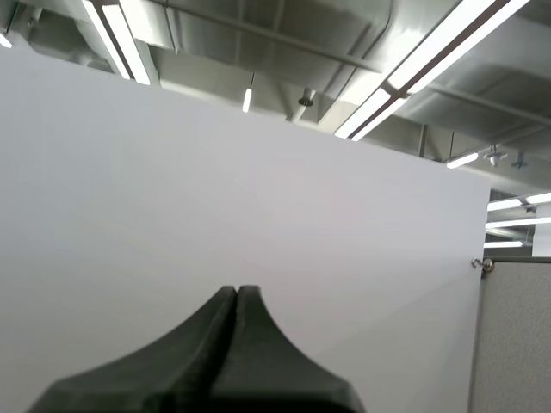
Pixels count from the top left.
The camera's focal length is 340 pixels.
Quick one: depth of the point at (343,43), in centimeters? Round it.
223

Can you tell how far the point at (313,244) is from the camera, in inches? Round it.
20

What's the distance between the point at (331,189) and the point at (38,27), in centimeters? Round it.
382

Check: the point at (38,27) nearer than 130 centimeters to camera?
No

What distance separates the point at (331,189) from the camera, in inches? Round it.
21

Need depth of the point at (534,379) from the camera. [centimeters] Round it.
46

